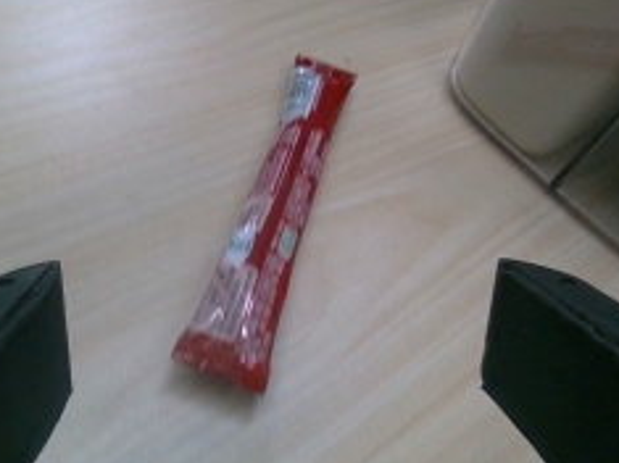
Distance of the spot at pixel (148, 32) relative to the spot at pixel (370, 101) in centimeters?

approximately 10.0 cm

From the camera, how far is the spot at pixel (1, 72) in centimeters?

approximately 20.6 cm

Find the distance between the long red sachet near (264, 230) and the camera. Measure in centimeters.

approximately 18.1 cm

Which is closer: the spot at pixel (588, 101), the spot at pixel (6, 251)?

the spot at pixel (6, 251)

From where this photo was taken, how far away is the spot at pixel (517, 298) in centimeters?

approximately 9.3 cm

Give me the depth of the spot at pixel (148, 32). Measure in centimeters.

approximately 24.3 cm

